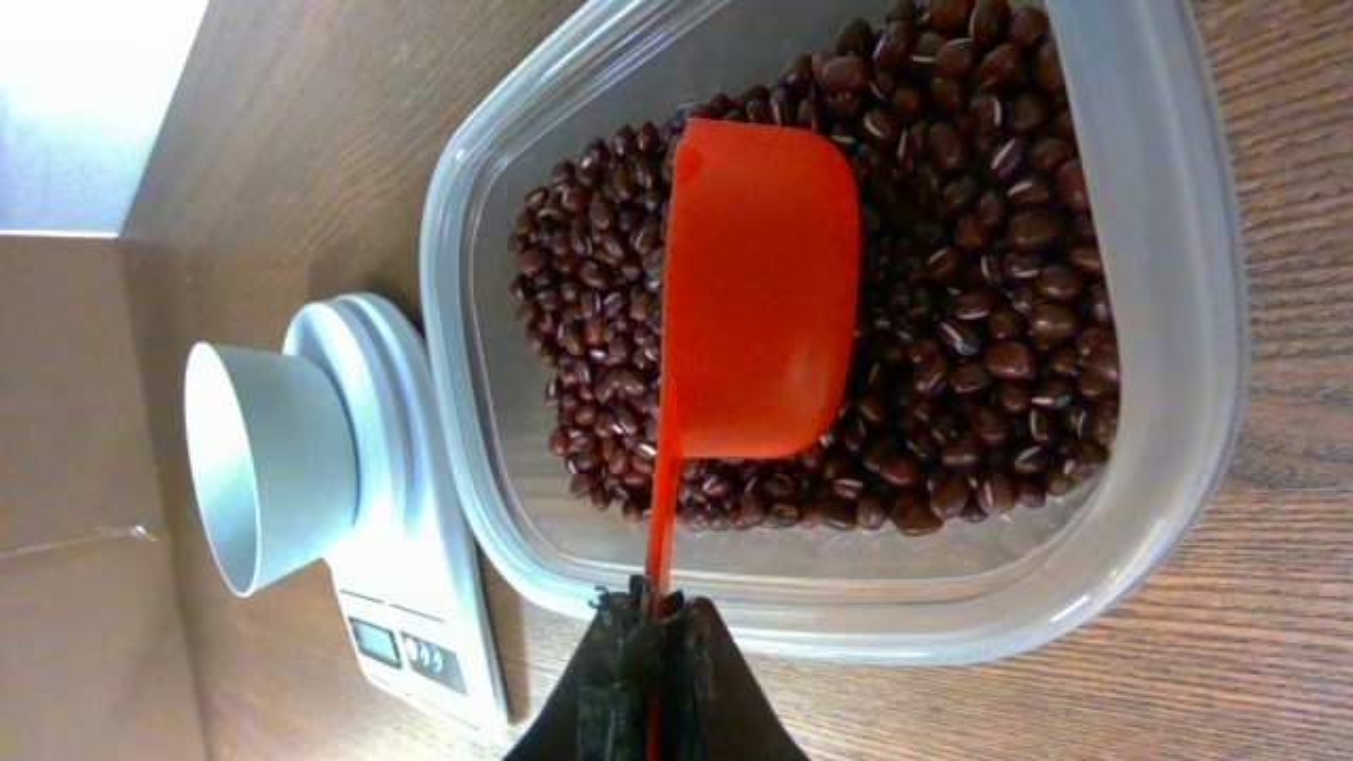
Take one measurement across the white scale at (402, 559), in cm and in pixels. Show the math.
True span ≈ 21.6 cm
Edge pixels: (348, 297), (431, 712)
Span in the image = √((431 - 348)² + (712 - 297)²) = 423 px
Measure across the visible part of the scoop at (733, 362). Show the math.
True span ≈ 3.0 cm
Edge pixels: (661, 357), (847, 372)
Span in the image = √((847 - 661)² + (372 - 357)²) = 187 px
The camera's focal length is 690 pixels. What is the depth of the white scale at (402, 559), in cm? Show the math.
Distance from the camera = focal length × true span / span in the image = 690 × 21.6 / 423 = 35.2 cm
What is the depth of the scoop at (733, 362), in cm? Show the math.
Distance from the camera = focal length × true span / span in the image = 690 × 3.0 / 187 = 11.1 cm
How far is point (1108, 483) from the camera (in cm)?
7.7
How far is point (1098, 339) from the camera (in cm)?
10.2
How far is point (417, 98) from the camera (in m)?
0.33
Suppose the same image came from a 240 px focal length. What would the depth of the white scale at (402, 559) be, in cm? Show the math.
Distance from the camera = focal length × true span / span in the image = 240 × 21.6 / 423 = 12.3 cm
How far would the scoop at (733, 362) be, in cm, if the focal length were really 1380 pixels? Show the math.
Distance from the camera = focal length × true span / span in the image = 1380 × 3.0 / 187 = 22.1 cm
